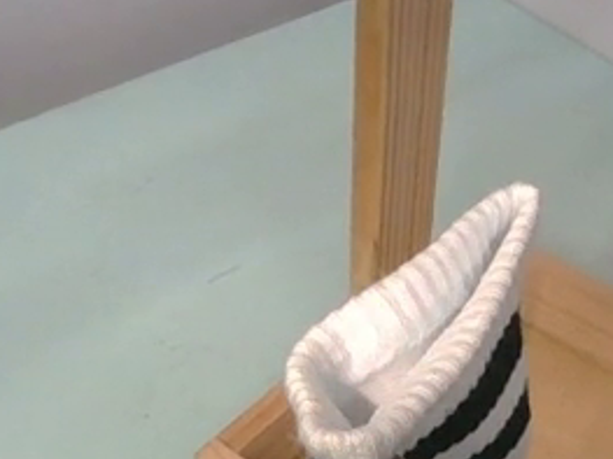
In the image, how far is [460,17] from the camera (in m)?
0.905

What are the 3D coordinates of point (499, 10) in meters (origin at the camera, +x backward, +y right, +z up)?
(-0.911, 0.173, 0.191)

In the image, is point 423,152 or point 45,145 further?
point 45,145

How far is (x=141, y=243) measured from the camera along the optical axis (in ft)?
2.277

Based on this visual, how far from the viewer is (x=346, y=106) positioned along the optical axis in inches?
31.82

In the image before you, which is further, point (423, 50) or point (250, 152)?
point (250, 152)

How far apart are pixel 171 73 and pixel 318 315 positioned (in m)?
0.307

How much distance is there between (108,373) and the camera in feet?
1.978

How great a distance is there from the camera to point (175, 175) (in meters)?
0.750

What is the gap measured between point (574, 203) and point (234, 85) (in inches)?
11.62

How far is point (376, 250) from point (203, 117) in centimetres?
36.3

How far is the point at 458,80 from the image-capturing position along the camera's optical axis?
0.829m

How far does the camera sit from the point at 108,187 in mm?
741

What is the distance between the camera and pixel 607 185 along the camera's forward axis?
719mm

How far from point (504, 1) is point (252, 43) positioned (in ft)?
0.752

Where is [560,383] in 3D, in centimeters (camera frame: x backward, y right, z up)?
(-57.2, 14.8, -9.0)

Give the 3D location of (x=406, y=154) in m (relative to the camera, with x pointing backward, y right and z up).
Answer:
(-0.454, 0.045, 0.032)

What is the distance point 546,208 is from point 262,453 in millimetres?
300

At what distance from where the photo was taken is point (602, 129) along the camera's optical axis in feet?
2.532

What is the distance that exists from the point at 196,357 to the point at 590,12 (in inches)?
18.01
